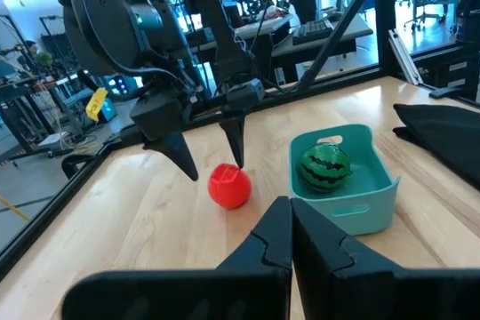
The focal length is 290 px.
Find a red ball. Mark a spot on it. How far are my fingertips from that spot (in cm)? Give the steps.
Where the fingertips would meet: at (293, 213), depth ≈ 11.0 cm
Red ball: at (230, 187), depth ≈ 36.1 cm
Ahead = object depth - fingertip depth = 36.1 - 11.0 = 25.1 cm
Right of the fingertips ≈ -5.5 cm
Down from the fingertips ≈ 1.1 cm
Total distance = √(ahead² + right² + down²) = √(25.1² + (-5.5)² + 1.1²) = 25.7 cm
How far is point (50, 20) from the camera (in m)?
4.007
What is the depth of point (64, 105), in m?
3.895
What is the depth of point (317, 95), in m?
0.716
